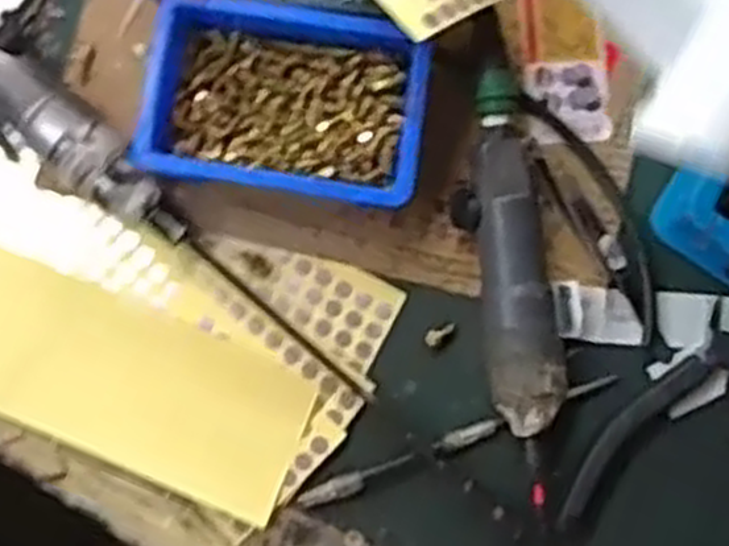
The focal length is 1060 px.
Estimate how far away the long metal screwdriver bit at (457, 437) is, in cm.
57.7
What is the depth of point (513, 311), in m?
0.559
